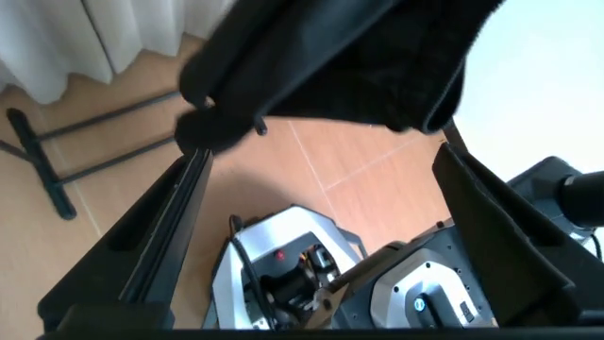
What is the depth value of the surface at x=350, y=132?

1.52 m

What is the depth value of the surface at x=146, y=43?

1.14 m

What is the depth value of the surface at x=109, y=103?

1.15 m

What is the depth value of the surface at x=489, y=40?

1.37 m

What is the depth value of the surface at x=150, y=93?

1.21 m

